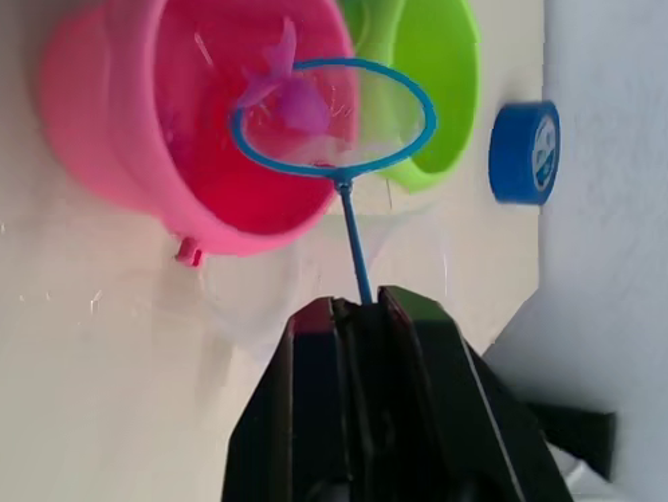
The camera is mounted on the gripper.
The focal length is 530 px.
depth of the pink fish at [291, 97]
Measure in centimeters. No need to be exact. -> 20 cm
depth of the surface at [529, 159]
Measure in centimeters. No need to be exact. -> 60 cm
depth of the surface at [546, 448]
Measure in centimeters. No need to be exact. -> 6 cm
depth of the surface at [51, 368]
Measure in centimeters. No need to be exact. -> 23 cm
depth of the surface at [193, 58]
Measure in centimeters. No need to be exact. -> 23 cm
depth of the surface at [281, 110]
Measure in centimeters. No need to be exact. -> 20 cm
